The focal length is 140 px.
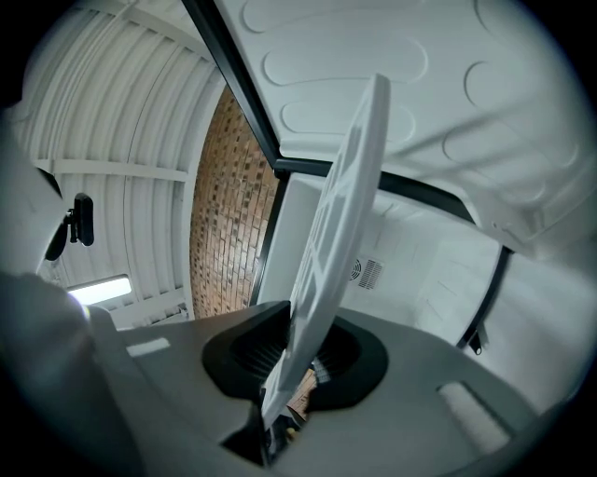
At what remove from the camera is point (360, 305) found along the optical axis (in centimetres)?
39.4

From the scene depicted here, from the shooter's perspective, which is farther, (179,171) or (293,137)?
(179,171)

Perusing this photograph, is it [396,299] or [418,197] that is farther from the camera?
[396,299]

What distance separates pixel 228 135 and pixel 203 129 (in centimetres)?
50.7

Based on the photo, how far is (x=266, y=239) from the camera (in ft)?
0.929

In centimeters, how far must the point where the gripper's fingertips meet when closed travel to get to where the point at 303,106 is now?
18.6

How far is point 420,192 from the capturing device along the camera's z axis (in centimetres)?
14.9

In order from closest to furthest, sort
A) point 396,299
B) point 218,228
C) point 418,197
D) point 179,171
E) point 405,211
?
point 418,197, point 405,211, point 396,299, point 218,228, point 179,171

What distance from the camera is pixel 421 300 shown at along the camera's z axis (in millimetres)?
312

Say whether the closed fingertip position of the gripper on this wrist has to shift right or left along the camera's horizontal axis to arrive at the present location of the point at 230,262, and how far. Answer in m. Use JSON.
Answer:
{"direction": "left", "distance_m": 0.477}

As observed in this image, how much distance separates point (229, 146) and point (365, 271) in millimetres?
1114

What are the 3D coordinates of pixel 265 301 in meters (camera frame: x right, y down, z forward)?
(-0.080, 0.157, 0.308)

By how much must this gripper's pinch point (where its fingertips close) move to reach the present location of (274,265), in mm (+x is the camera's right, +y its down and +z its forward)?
(-46, 11, 187)

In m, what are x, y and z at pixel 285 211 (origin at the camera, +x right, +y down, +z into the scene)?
(-0.026, -0.047, 0.270)

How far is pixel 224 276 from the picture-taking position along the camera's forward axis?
0.979 metres

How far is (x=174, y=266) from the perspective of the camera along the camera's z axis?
1.487 m

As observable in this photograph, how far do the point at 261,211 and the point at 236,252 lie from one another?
1.146 ft

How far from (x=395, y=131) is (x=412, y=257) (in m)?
0.364

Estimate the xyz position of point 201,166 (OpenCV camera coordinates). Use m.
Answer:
(-0.859, -0.606, 1.021)

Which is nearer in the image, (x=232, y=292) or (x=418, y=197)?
(x=418, y=197)

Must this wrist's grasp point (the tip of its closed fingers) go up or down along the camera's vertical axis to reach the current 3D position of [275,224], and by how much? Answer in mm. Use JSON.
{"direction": "up", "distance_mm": 73}

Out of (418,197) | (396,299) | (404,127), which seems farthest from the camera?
(396,299)

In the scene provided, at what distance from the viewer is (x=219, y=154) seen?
2.964 ft

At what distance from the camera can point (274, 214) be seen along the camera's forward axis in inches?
10.76

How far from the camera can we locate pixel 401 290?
0.343m

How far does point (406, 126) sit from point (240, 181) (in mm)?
909

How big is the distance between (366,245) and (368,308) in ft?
0.665
